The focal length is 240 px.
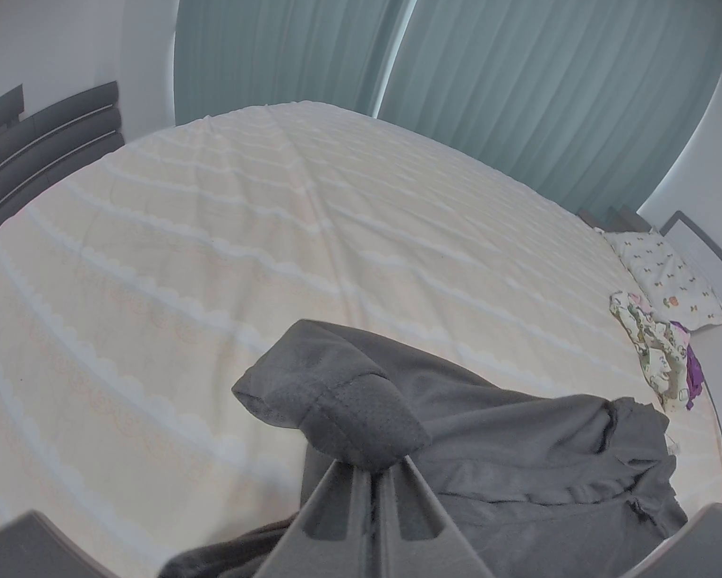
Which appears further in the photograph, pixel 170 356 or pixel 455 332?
pixel 455 332

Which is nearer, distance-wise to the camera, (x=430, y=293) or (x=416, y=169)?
(x=430, y=293)

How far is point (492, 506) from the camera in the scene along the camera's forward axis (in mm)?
108

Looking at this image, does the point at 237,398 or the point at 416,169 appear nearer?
the point at 237,398

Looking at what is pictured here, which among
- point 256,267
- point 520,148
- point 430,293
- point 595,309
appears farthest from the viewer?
point 520,148

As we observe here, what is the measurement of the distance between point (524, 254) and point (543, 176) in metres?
1.273

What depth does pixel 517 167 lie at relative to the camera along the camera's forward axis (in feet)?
3.991

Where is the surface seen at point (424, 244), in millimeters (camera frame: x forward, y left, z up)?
(320, -84, 61)

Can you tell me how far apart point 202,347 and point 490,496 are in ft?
0.740

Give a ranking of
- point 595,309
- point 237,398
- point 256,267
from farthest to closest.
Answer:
point 595,309
point 256,267
point 237,398

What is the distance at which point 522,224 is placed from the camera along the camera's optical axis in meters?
0.535

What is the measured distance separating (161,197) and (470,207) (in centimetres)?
54.1

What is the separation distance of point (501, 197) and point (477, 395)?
2.211 feet

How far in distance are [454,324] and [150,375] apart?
0.260m

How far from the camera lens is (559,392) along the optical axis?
20.6cm

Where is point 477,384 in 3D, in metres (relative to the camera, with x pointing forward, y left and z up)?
(0.177, -0.095, -0.077)

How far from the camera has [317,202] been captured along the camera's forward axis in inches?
12.19

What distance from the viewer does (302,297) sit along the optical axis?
0.210m

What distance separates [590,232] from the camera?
34.47 inches

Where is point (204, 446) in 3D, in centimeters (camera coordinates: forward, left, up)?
(11.4, 9.5, -9.1)

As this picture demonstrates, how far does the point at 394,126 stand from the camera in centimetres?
95.4

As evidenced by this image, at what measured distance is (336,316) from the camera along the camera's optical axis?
0.204 m

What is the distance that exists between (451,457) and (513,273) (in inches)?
12.00
